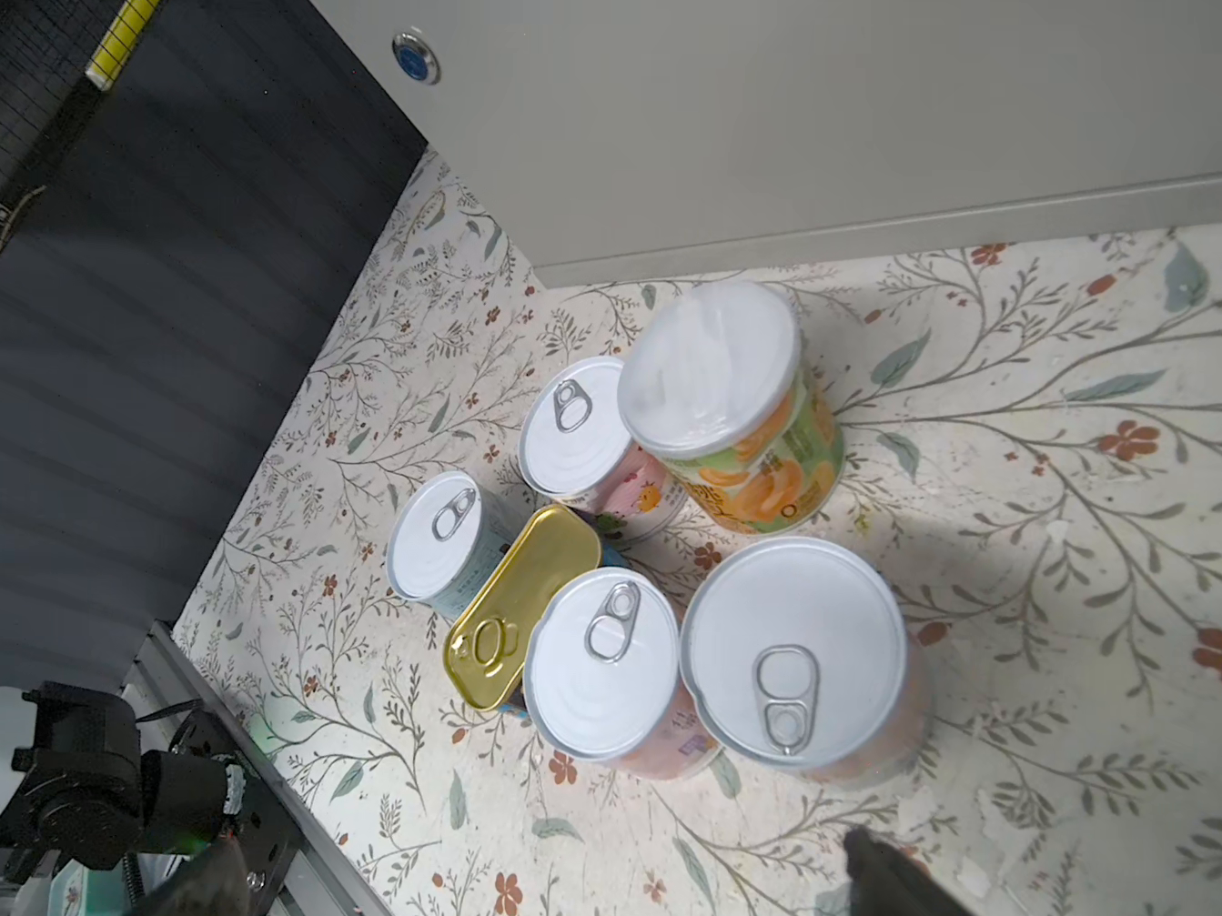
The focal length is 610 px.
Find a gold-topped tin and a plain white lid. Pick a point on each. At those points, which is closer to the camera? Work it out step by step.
Gold-topped tin: pixel (555, 550), depth ≈ 30.6 cm
Plain white lid: pixel (712, 361), depth ≈ 24.1 cm
Compare the depths: 24.1 < 30.6
Closer: plain white lid
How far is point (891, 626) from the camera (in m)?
0.191
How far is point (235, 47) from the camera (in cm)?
63.1
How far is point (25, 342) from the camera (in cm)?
56.9
